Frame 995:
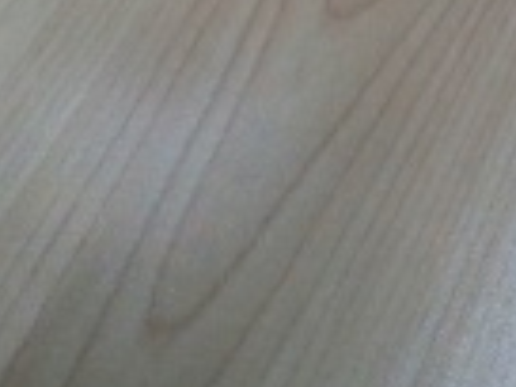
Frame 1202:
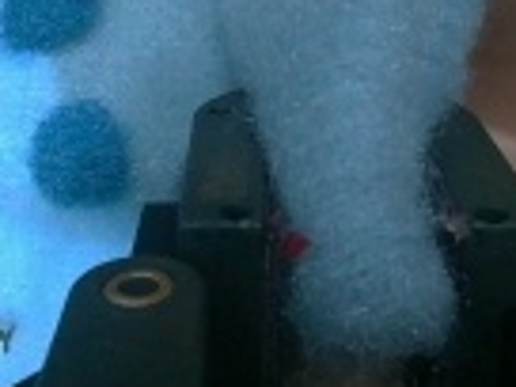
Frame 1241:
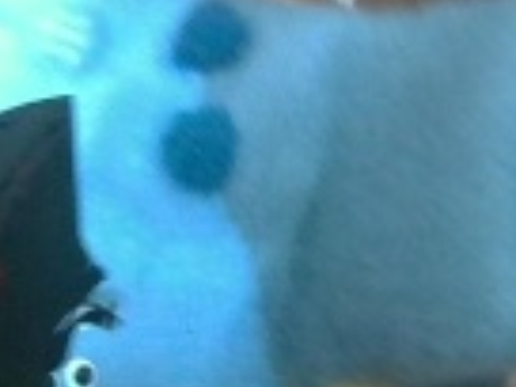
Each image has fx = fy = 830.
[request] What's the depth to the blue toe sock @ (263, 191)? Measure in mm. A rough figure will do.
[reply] 129 millimeters
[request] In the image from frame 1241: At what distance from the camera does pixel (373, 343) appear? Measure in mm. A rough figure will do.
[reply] 119 millimeters
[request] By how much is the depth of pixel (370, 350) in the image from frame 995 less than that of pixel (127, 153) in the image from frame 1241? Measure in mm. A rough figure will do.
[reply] 26 millimeters
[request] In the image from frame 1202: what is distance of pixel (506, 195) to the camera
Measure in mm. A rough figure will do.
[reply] 79 millimeters
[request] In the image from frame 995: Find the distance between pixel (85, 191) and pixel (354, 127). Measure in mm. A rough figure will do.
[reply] 41 millimeters
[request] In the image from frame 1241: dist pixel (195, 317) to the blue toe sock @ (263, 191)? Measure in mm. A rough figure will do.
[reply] 22 millimeters
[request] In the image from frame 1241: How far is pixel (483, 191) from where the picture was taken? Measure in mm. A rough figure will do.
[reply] 101 millimeters
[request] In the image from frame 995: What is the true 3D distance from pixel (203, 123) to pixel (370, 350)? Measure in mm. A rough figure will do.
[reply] 42 millimeters
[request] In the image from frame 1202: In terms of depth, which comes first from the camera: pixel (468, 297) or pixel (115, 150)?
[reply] Pixel (468, 297)
